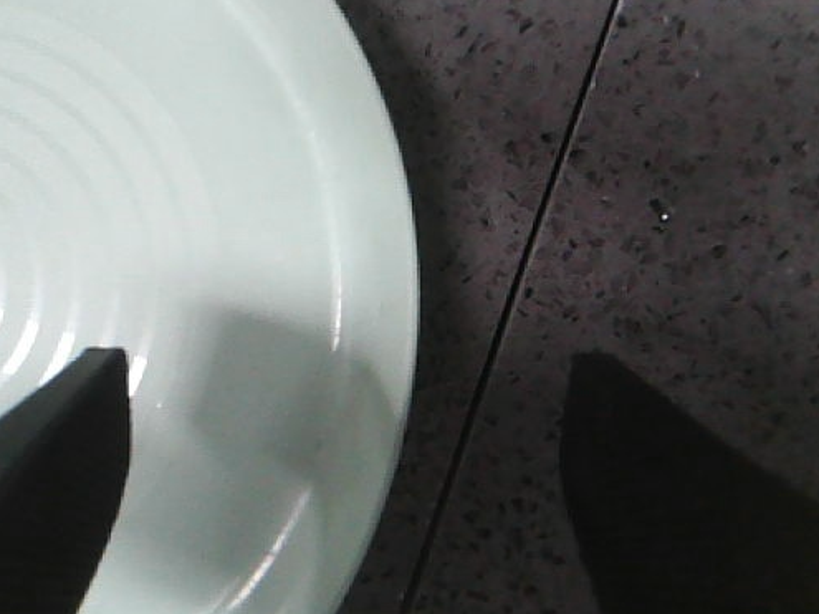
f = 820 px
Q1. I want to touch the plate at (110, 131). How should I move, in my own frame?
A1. left by 4.5 cm; up by 2.6 cm; forward by 5.4 cm

